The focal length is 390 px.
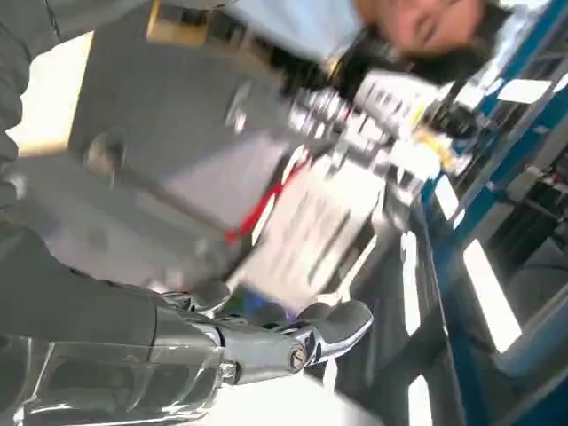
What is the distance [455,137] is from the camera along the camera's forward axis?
1.948 m

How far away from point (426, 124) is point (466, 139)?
0.744 feet

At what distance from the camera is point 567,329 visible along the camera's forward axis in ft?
6.903

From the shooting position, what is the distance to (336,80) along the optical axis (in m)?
2.008

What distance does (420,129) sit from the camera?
189.9 cm

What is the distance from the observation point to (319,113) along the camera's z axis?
7.048 ft

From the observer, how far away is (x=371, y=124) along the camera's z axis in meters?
2.053

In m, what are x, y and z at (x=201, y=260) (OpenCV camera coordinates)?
(-0.297, 0.172, 1.380)

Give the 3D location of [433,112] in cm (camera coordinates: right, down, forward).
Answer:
(73.5, -49.6, 190.5)

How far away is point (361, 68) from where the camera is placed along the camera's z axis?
6.251 ft

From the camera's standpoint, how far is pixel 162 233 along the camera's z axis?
55.56 inches

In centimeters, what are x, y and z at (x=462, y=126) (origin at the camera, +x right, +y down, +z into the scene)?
(89.1, -43.2, 193.0)

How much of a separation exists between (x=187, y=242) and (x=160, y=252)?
10.5cm

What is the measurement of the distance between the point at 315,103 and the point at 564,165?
1244 millimetres

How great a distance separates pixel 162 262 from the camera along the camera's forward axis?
1366 millimetres
